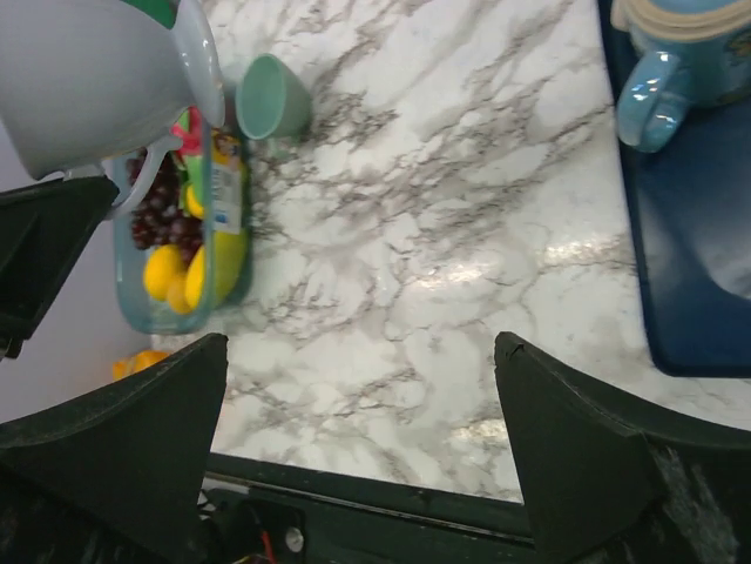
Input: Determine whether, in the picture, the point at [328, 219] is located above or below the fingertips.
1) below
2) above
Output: 2
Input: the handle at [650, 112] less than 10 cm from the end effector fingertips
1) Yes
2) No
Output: 2
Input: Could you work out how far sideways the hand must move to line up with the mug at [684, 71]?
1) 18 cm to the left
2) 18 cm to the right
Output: 2
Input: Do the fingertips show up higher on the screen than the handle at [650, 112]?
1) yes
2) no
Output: 2
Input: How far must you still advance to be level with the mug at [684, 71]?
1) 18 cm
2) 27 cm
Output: 1
